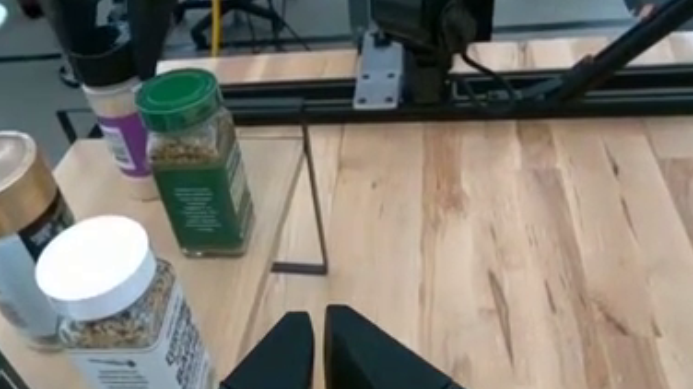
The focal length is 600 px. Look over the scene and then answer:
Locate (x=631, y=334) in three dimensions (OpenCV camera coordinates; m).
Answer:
(0.213, 0.107, 0.476)

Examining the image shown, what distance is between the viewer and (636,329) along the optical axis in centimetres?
48.0

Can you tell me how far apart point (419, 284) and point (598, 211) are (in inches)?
7.35

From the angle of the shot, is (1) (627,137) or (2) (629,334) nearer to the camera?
(2) (629,334)

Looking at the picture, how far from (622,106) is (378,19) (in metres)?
0.276

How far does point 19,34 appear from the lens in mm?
3221

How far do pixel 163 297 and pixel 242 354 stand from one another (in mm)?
93

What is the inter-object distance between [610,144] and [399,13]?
0.839 feet

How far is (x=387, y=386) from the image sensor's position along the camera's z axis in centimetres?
7.4

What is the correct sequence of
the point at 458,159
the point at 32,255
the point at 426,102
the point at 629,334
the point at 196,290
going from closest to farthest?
the point at 32,255
the point at 196,290
the point at 629,334
the point at 458,159
the point at 426,102

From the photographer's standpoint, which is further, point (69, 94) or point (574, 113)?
point (69, 94)

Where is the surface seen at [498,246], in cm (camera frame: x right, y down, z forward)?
(13.4, 4.7, 55.7)

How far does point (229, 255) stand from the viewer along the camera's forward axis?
0.360 m

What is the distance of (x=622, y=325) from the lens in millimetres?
482

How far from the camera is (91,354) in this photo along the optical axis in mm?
222

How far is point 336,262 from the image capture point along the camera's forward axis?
1.813ft

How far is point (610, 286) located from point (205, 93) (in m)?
0.378

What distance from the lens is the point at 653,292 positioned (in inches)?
19.96

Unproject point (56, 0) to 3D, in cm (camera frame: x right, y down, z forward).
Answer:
(-17.7, -11.9, 35.2)

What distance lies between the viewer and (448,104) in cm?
71.0

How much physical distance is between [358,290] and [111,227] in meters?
0.323

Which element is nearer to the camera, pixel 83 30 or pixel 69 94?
pixel 83 30

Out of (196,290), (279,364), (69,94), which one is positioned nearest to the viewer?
(279,364)
